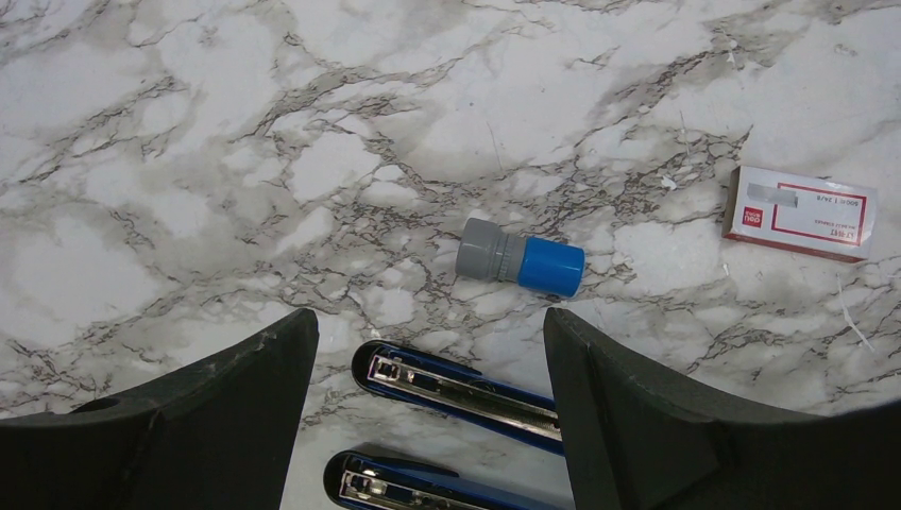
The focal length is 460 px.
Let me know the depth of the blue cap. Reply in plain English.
Around 23.8 centimeters.
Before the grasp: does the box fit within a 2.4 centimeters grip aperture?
no
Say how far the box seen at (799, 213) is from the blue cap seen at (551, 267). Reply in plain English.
approx 13.5 centimeters
